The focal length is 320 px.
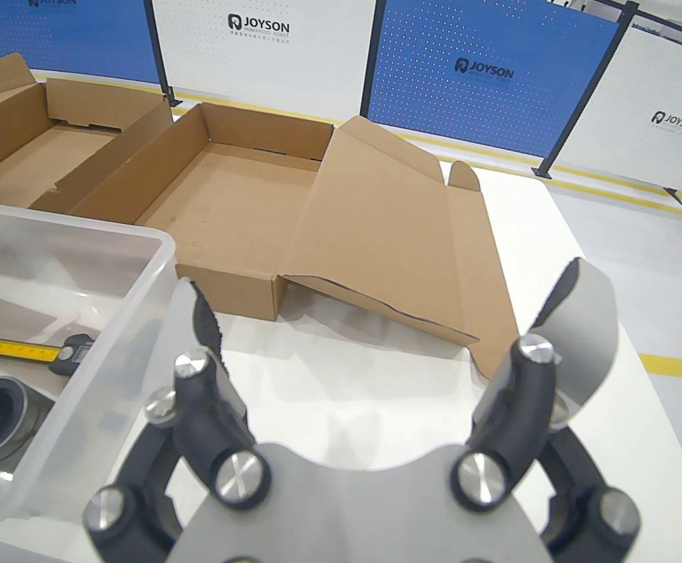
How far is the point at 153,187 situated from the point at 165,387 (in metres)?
0.410

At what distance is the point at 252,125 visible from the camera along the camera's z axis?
19.73 inches

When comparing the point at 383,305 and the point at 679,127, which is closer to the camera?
the point at 383,305

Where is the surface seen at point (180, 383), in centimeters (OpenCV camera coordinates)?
(-4.0, 2.5, 8.2)

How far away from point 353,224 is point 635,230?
2515 millimetres

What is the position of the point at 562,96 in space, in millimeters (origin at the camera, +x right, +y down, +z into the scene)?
(1508, -1259, 1938)

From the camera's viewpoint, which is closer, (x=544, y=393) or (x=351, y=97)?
(x=544, y=393)

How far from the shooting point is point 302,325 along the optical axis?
1.076ft

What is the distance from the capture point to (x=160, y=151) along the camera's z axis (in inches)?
16.48

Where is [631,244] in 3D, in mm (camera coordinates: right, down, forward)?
(1807, -221, 1778)

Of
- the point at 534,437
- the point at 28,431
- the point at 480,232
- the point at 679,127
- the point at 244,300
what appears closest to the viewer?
the point at 534,437

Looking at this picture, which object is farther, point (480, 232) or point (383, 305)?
point (480, 232)

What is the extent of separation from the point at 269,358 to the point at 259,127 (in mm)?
381

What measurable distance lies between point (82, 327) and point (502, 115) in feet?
8.586

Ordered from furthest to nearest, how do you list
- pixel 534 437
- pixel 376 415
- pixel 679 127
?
pixel 679 127
pixel 376 415
pixel 534 437

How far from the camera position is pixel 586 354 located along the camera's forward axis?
0.256 feet

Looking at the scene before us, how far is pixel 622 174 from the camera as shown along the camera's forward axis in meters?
2.228

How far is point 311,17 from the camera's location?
1.897 metres

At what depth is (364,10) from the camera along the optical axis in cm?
182.1

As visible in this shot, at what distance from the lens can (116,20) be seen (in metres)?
2.053

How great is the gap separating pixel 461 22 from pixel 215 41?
5.358 ft

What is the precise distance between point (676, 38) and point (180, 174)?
2941mm

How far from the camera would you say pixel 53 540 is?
20.5 centimetres
